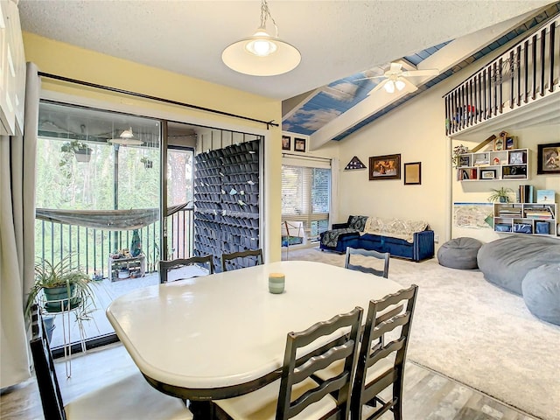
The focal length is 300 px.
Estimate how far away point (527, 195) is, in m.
4.992
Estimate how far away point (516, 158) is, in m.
5.055
